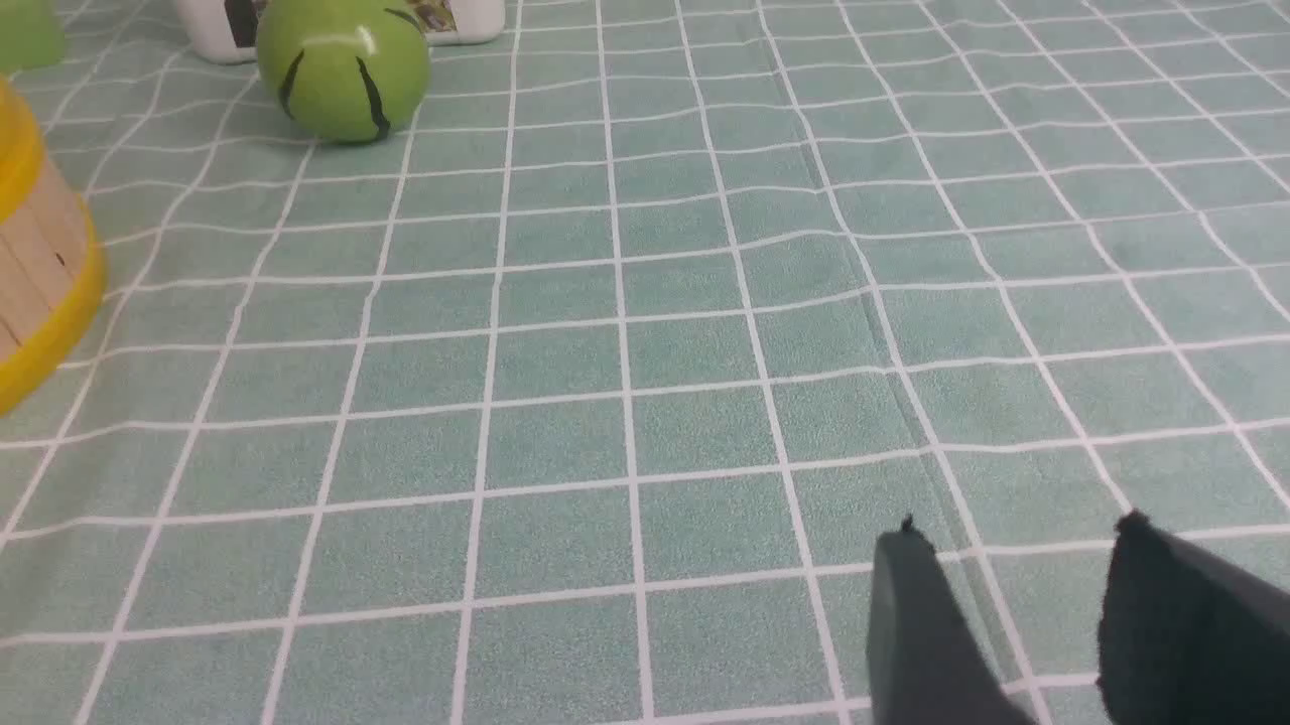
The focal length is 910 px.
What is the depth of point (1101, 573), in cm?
25.4
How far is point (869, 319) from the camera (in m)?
0.34
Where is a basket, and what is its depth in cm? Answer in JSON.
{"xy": [51, 255], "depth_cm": 33.7}
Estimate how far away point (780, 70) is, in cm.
49.0
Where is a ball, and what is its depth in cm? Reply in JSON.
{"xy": [343, 53], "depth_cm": 40.2}
